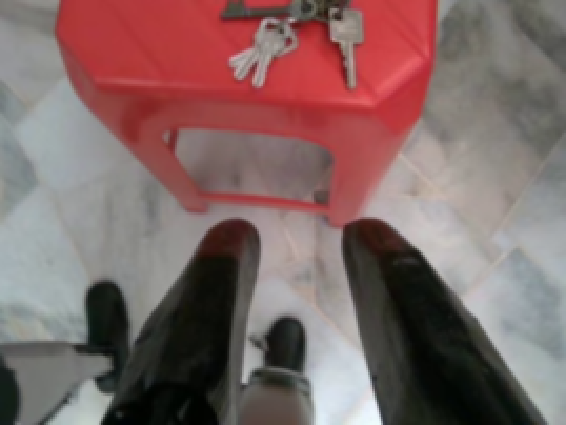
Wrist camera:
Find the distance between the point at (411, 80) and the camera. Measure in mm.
The depth of the point at (411, 80) is 235 millimeters.
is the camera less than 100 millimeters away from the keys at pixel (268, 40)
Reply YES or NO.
NO
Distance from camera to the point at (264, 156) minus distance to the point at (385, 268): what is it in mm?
The point at (264, 156) sits deeper in the scene than the point at (385, 268), by 612 millimeters.
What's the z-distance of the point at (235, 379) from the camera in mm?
The point at (235, 379) lies at roughly 73 millimeters from the camera.
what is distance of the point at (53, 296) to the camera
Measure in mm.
The point at (53, 296) sits 672 millimeters from the camera.
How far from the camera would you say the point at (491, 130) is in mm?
The camera is separated from the point at (491, 130) by 682 millimeters.
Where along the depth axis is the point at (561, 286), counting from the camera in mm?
The camera is separated from the point at (561, 286) by 647 millimeters.
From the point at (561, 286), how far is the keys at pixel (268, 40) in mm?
Straight-line distance, the point at (561, 286) to the keys at pixel (268, 40): 705 millimeters.
